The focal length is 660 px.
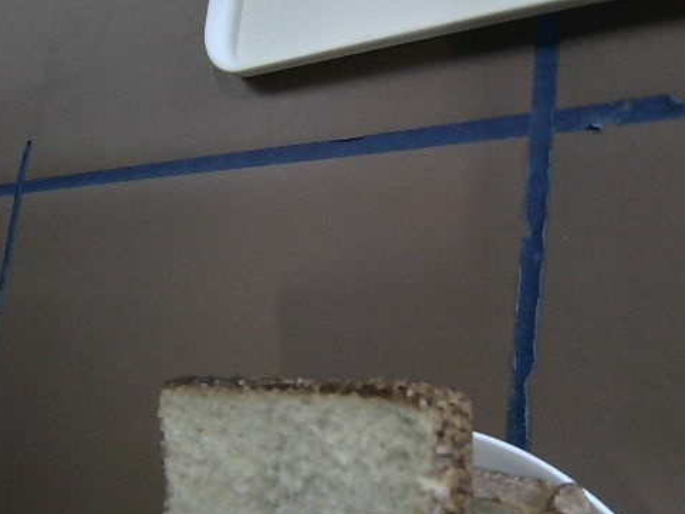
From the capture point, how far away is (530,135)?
0.266 m

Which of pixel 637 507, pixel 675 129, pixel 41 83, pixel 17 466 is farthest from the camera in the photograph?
pixel 41 83

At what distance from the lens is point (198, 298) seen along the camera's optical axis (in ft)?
1.182

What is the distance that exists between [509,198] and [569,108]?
41 millimetres

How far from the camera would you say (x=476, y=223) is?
0.272m

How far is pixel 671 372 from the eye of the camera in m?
0.217

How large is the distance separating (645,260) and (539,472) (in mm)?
85

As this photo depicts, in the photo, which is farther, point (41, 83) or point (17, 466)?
point (41, 83)

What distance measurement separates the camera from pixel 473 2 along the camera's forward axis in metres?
0.294

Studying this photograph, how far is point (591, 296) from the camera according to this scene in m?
0.238

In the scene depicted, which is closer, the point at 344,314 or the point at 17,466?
the point at 344,314

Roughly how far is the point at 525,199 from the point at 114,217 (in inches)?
10.64

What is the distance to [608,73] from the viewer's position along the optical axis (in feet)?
0.832

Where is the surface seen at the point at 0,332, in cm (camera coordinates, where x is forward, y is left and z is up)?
(47.2, 24.4, -5.4)

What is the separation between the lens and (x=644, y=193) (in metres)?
0.236

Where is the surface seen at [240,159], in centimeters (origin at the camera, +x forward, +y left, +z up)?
(36.5, 5.6, 5.3)

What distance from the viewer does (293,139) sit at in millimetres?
345

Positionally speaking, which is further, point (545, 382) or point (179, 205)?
point (179, 205)

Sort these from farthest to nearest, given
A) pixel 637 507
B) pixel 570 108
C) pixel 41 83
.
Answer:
pixel 41 83 > pixel 570 108 > pixel 637 507

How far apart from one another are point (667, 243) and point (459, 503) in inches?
5.38

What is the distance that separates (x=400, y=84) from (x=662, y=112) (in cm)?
11.9

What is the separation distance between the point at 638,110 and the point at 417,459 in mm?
172

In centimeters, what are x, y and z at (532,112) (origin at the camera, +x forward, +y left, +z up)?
(26.8, -7.7, 5.9)
